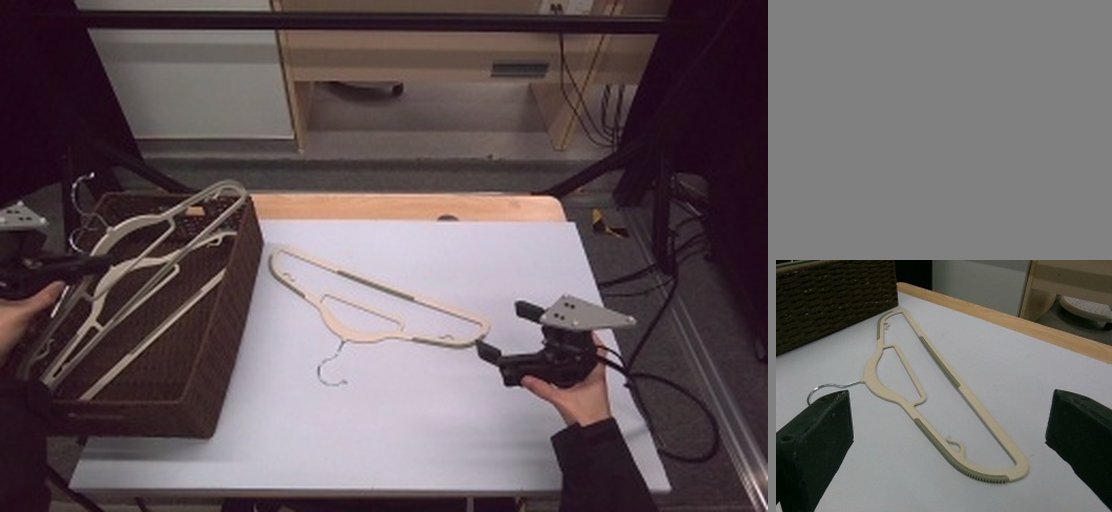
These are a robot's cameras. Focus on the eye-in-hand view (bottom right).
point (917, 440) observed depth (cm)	25.4
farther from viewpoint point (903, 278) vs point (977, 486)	point (903, 278)
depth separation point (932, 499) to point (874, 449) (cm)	3.9
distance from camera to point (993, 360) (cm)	36.7
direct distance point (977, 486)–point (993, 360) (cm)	20.7
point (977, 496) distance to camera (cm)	21.0
